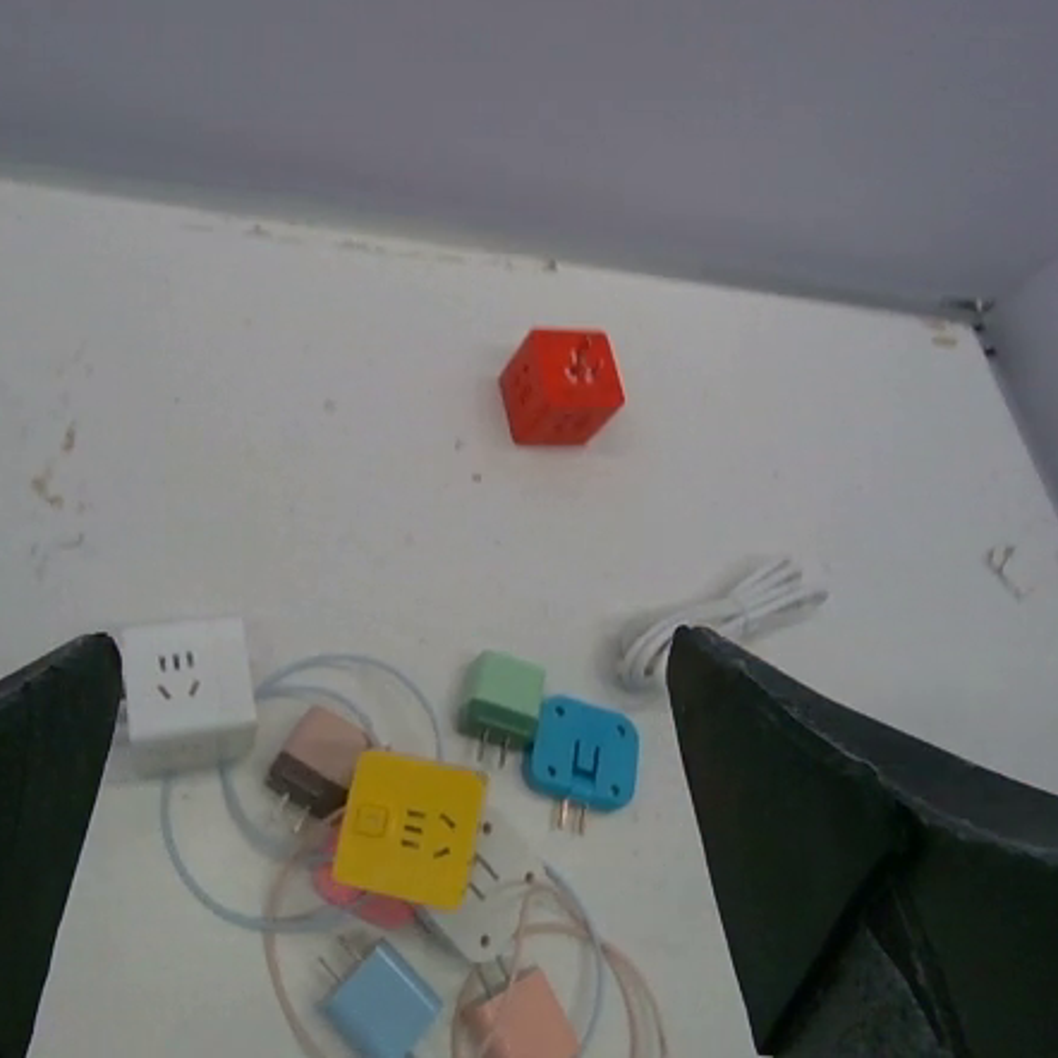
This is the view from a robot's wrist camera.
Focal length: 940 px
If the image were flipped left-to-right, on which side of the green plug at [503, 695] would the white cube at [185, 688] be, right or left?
right
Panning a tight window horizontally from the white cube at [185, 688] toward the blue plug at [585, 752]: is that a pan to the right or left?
right
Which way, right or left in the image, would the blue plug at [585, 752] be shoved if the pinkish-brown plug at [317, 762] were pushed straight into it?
right
